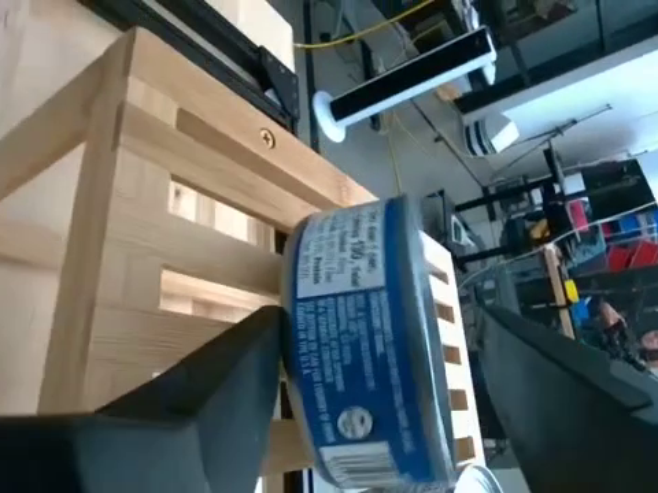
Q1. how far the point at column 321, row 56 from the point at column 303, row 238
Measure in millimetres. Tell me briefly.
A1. Around 2705 millimeters.

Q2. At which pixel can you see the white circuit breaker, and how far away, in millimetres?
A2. The camera can't see the white circuit breaker from here.

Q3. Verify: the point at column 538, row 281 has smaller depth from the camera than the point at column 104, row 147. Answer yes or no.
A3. No.

